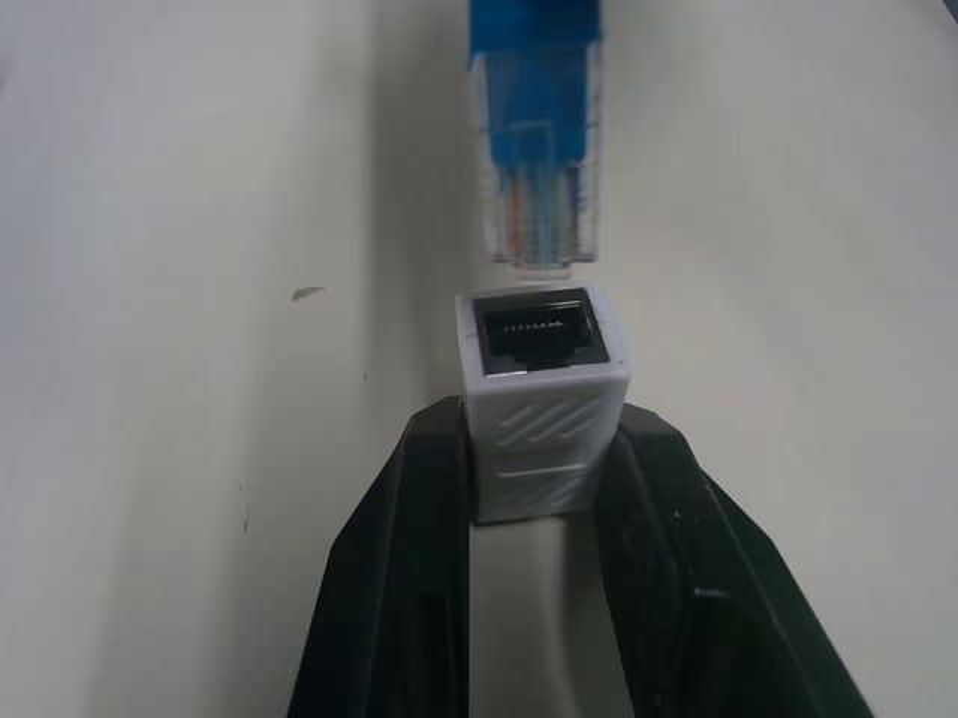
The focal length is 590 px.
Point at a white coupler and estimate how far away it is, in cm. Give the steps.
Pixel: (542, 392)
Edge pixels: (466, 409), (625, 392)
Apparent size = sqrt((625 - 466)^2 + (409 - 392)^2) = 160 px
Physical size: about 2.0 cm
Distance from the camera = focal length * physical size / apparent size = 590 * 2.0 / 160 = 7.4 cm
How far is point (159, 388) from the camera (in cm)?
11.0
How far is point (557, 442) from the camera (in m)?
0.08
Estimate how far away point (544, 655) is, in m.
0.08
